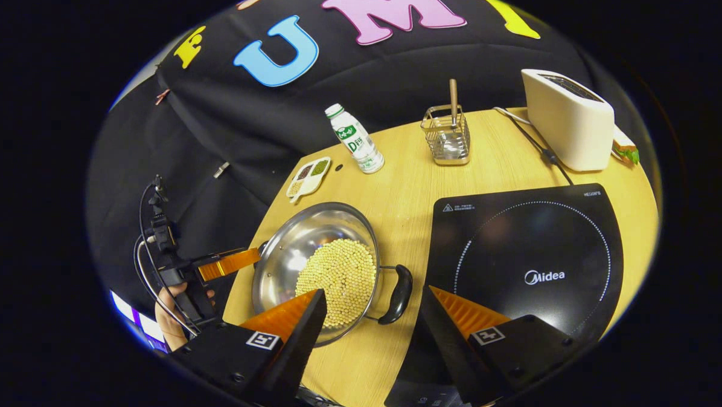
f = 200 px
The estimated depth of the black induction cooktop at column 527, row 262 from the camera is 0.143 m.
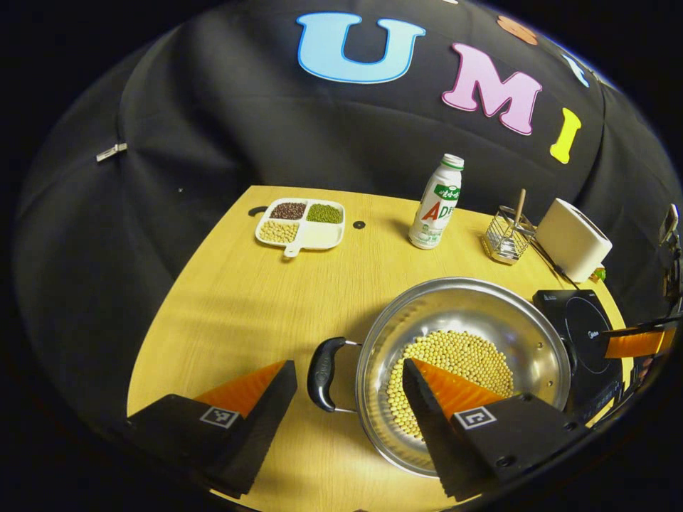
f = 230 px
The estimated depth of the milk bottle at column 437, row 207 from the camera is 0.357 m.
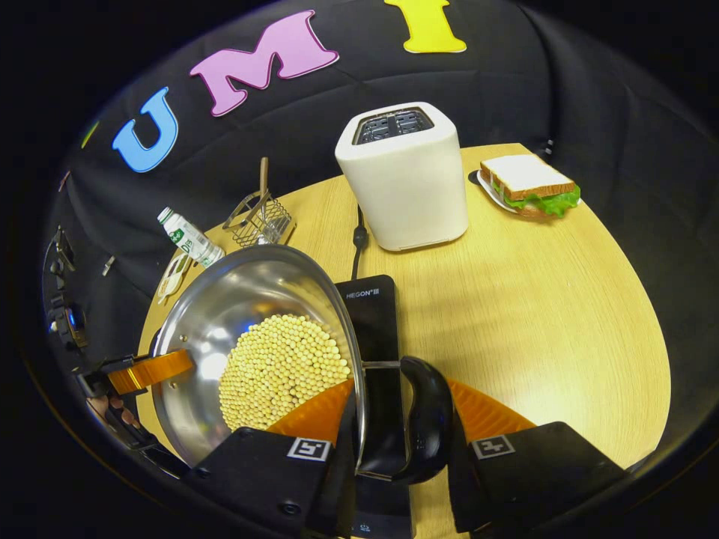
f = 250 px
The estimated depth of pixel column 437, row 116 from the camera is 0.202 m.
